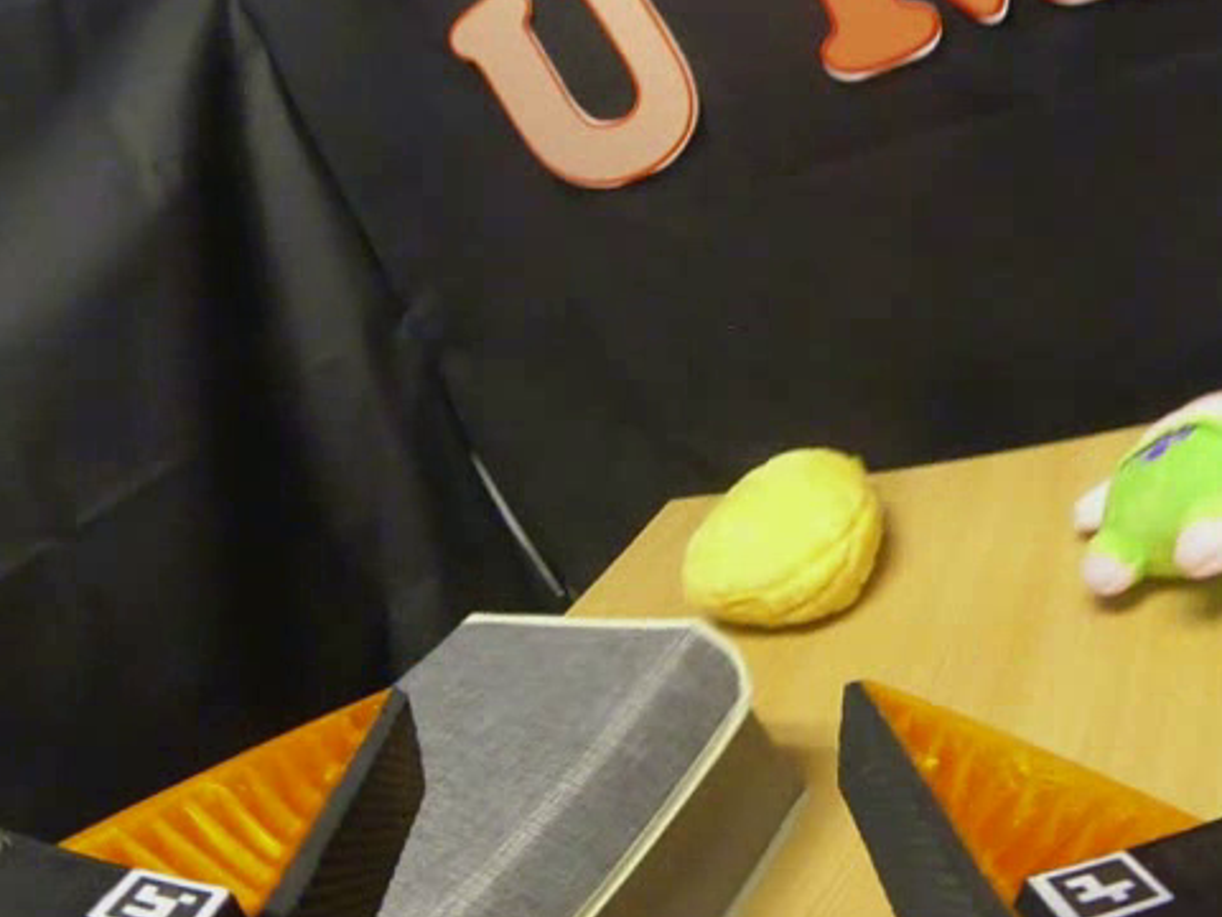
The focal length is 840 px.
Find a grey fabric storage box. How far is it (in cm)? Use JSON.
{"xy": [612, 780], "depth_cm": 32.5}
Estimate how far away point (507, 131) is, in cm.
99.3
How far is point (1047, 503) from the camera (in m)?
0.617
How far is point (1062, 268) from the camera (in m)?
0.689
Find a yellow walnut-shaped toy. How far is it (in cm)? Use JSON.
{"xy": [780, 556], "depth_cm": 59.5}
